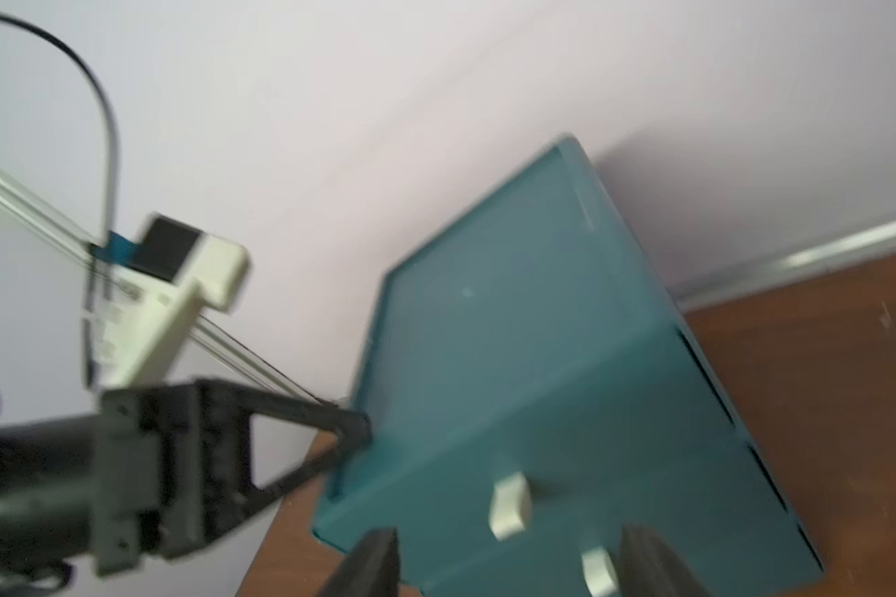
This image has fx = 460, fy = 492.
Operator: Left or right: which way must the jaws travel to line up with the dark teal plastic drawer chest? Reply in plain English.
Robot: The answer is right.
Operator: Is the dark teal plastic drawer chest beyond where the jaws end up after a 4.4 in advance along their pointing direction? True or false?
Robot: False.
